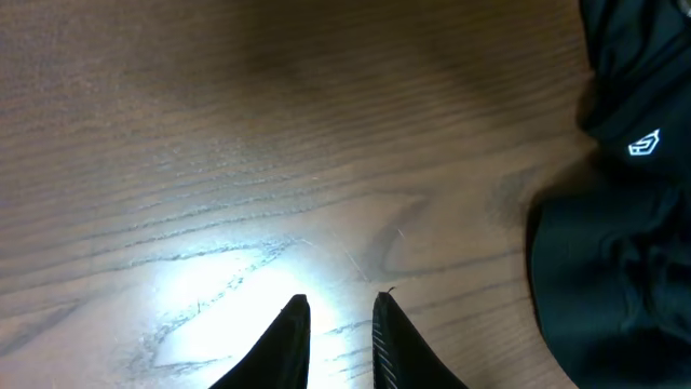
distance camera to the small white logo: 21.4 cm
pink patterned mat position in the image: not visible
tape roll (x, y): tape roll not found
